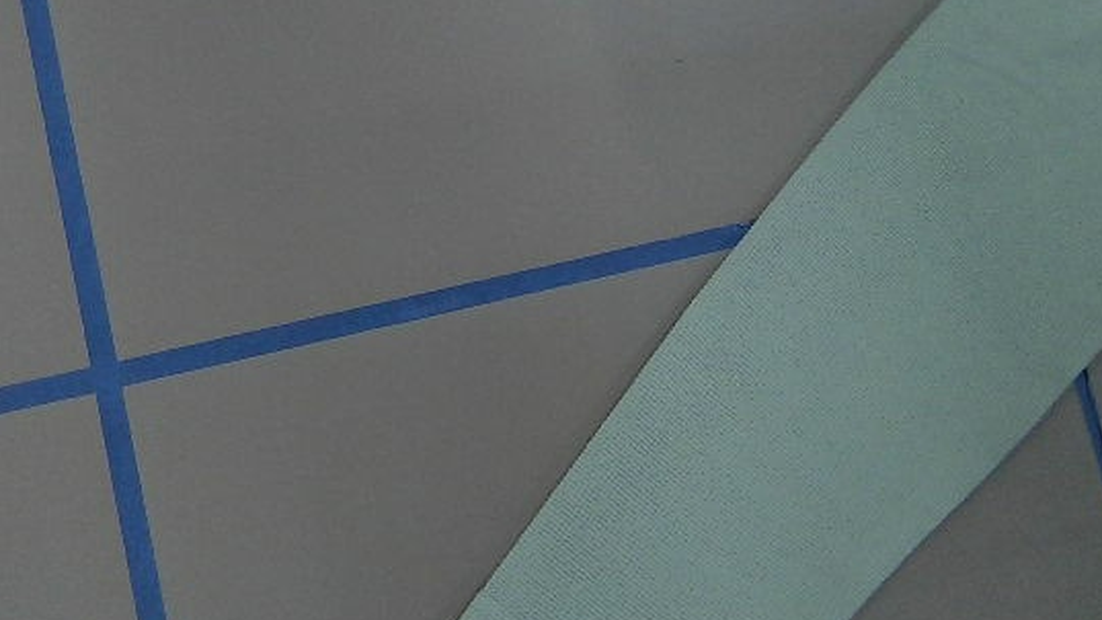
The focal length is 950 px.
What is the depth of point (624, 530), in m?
0.385
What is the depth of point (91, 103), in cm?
38.4
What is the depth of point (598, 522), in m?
0.384
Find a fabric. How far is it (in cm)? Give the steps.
Position in the image: (916, 296)
Endpoints: (759, 219), (1019, 436)
Span in the image = sqrt((1019 - 759)^2 + (436 - 219)^2) = 339 px
True span ≈ 14.7 cm
Distance from the camera = focal length * true span / span in the image = 950 * 14.7 / 339 = 41.2 cm
